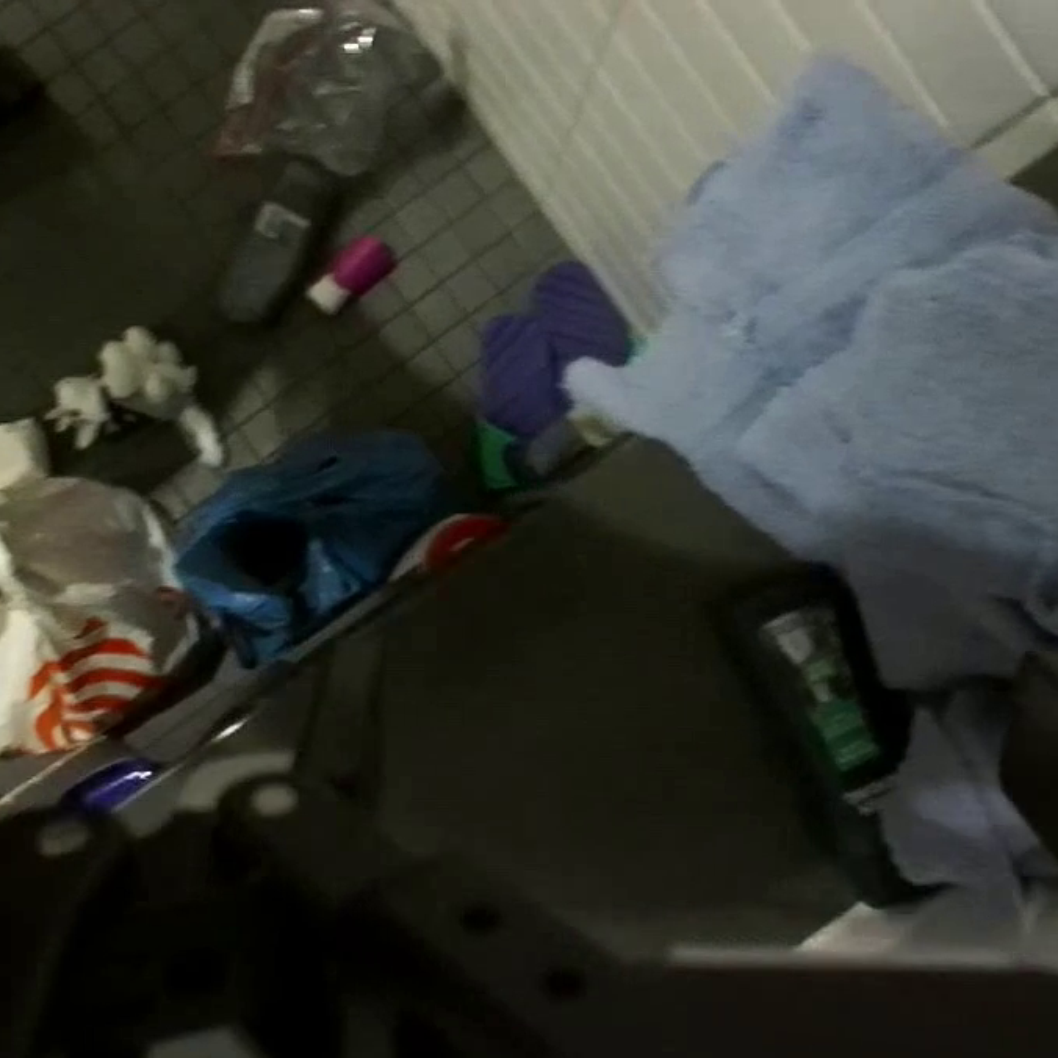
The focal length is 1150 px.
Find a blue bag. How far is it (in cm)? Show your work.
Position in the image: (295, 537)
Opposite edges: (199, 603), (424, 446)
Apparent size = √((424 − 199)² + (603 − 446)²) = 274 px
Physical size ≈ 29.9 cm
Distance = focal length × physical size ÷ apparent size = 1150 × 29.9 ÷ 274 = 125.5 cm
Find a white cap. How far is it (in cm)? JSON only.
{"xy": [331, 295], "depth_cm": 137.4}
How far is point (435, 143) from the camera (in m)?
1.422
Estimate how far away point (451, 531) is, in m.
0.919
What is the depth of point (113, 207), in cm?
139.4
